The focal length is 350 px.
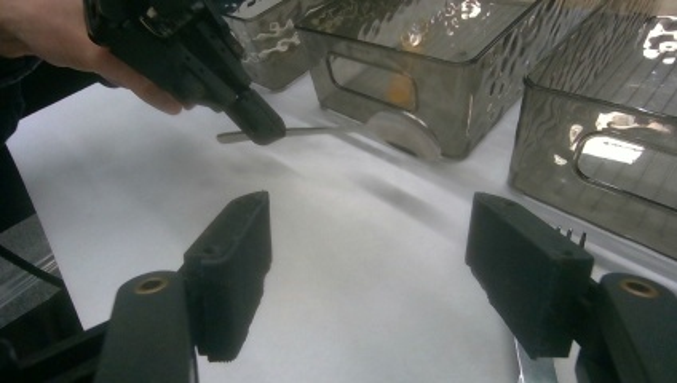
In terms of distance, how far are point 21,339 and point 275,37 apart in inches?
14.49

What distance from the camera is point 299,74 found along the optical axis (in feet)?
1.194

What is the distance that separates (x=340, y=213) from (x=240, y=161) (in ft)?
0.364

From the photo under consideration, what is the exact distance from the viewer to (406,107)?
247 millimetres

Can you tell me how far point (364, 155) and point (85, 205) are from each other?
24.6 centimetres

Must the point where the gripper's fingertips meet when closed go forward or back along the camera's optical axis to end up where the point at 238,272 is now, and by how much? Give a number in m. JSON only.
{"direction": "back", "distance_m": 0.041}

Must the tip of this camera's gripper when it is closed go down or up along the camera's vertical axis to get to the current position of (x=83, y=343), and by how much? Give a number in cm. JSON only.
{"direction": "down", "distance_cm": 2.0}

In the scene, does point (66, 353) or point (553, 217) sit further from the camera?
point (553, 217)

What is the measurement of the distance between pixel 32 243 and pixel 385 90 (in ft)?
5.143

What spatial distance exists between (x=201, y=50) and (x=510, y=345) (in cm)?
24.5

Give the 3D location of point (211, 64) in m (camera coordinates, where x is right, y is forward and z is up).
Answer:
(-0.085, 0.232, 0.085)

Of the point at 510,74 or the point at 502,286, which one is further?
the point at 510,74

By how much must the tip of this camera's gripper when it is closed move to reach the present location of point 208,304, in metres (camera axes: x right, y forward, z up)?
(-0.034, -0.045, -0.015)

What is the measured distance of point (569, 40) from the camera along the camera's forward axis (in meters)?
0.186

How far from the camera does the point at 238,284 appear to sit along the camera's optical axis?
71 mm

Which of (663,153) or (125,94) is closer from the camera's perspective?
(663,153)

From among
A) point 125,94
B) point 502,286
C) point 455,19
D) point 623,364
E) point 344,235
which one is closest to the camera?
point 623,364

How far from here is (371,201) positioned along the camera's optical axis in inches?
9.35

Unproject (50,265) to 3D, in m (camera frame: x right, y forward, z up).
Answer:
(-0.985, 1.179, -0.254)

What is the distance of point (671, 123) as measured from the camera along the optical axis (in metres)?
0.136

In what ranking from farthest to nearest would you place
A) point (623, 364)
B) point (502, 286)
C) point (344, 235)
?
1. point (344, 235)
2. point (502, 286)
3. point (623, 364)

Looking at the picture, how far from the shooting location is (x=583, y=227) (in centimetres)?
19.3

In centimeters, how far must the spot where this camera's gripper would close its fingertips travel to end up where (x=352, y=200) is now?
12.9

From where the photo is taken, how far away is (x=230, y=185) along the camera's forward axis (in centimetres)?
27.7

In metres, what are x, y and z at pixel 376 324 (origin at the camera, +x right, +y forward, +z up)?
(0.020, 0.182, -0.070)

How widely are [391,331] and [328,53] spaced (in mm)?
200

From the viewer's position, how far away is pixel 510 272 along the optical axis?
0.080m
